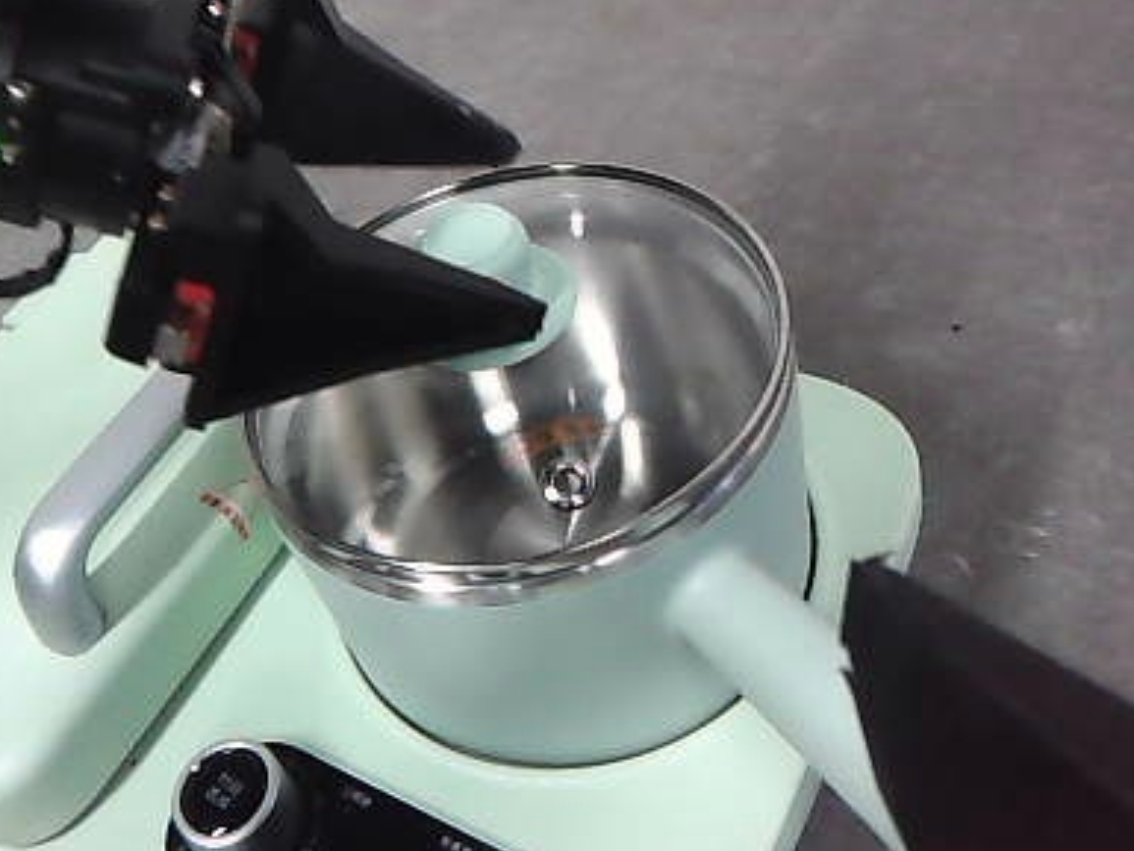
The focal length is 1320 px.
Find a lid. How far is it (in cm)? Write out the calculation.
Location: (673, 340)
Endpoints: (254, 463), (785, 297)
Span in pixels = √((785 − 254)² + (463 − 297)²) = 556 px
Physical span ≈ 15.2 cm
Depth = focal length × physical span ÷ span in pixels = 1320 × 15.2 ÷ 556 = 36.1 cm
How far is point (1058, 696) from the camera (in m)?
0.094
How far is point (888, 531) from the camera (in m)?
0.401
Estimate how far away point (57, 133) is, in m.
0.295
